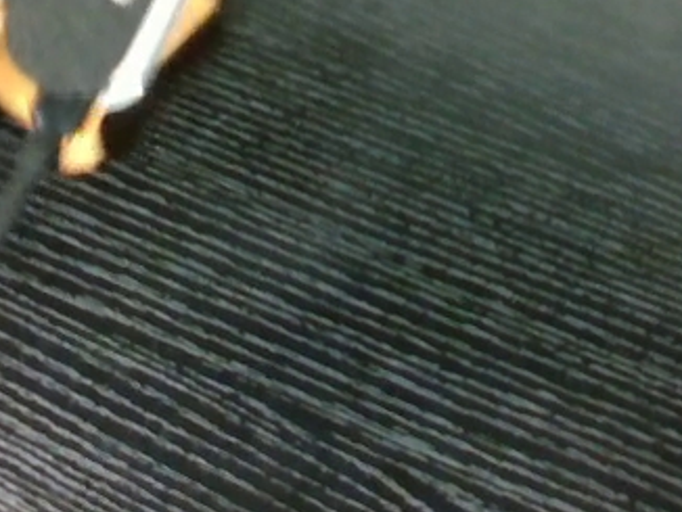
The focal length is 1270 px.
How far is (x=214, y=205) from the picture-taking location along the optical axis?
1.234ft

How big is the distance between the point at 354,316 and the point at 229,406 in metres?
0.044

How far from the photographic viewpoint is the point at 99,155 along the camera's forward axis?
0.383 m

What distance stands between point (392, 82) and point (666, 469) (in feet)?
0.444

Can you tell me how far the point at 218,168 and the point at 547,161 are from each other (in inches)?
3.81

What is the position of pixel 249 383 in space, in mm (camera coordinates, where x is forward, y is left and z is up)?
(367, 26, -37)

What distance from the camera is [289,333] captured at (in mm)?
367

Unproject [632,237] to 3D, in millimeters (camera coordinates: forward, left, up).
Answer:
(357, -83, 5)

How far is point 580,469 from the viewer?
1.146 ft

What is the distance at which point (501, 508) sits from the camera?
13.82 inches

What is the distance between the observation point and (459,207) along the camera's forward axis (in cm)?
36.5

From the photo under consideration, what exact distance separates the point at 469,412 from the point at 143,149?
0.124m

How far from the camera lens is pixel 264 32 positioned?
0.382m

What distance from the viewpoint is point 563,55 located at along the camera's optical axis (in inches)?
14.47

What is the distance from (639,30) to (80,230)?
175mm

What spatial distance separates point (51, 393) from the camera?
0.375 metres

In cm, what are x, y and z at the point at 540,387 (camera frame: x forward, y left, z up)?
(35.4, -5.6, -3.7)

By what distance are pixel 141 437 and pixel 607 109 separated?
0.539 ft
